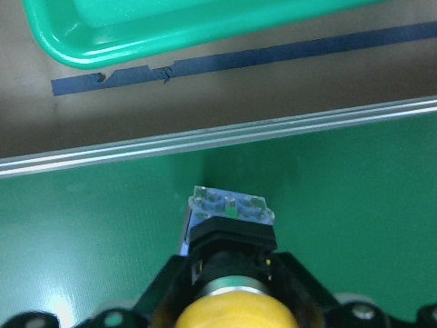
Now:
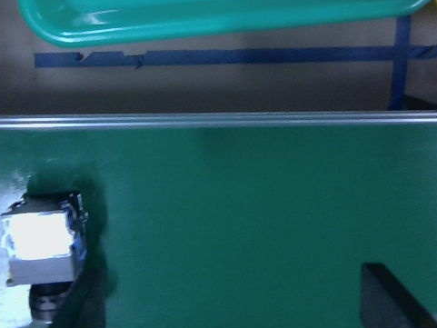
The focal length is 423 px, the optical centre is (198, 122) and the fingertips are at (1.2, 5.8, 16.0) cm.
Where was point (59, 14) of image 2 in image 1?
[76, 33]
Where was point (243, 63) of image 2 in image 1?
[282, 60]
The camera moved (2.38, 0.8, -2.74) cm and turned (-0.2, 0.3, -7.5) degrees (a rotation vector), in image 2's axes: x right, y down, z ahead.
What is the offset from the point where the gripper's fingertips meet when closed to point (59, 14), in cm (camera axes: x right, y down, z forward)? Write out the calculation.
Same point in image 1: (76, 33)
Lens distortion: small
Without the rotation = (76, 33) rotated by (0.2, -0.3, 7.5) degrees = (86, 16)
Parallax in x = 86 - 59 = 27 px
Pixels from centre = 86 - 198 = -112 px
Depth = (focal length × move right - pixels from centre × move ahead) / parallax = (423 × 2.38 - (-112) × (-2.74)) / 27 = (1006.74 - 306.88) / 27 = 699.86 / 27 = 25.9 cm
Right of the camera = (x - centre x) × depth / focal length = (59 - 198) × 25.9 / 423 = -8.5 cm
Down from the camera = (y - centre y) × depth / focal length = (14 - 122) × 25.9 / 423 = -6.6 cm
From the fingertips = (right, down, depth) - fingertips = (-8.5, -6.6, 25.9) - (1.2, 5.8, 16.0) = (-9.7, -12.4, 9.9) cm
Between the fingers? no
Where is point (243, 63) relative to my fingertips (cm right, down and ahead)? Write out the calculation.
Same point in image 1: (282, 60)
Lens distortion: small
Without the rotation = (282, 60) rotated by (0.2, -0.3, 7.5) degrees = (287, 70)
Parallax in x = 287 - 243 = 44 px
Pixels from centre = 287 - 198 = 89 px
Depth = (focal length × move right - pixels from centre × move ahead) / parallax = (423 × 2.38 - 89 × (-2.74)) / 44 = (1006.74 - (-243.86)) / 44 = 1250.6 / 44 = 28.4 cm
Right of the camera = (x - centre x) × depth / focal length = (243 - 198) × 28.4 / 423 = 3.0 cm
Down from the camera = (y - centre y) × depth / focal length = (63 - 122) × 28.4 / 423 = -4.0 cm
From the fingertips = (right, down, depth) - fingertips = (3.0, -4.0, 28.4) - (1.2, 5.8, 16.0) = (1.8, -9.8, 12.4) cm
Between the fingers? no
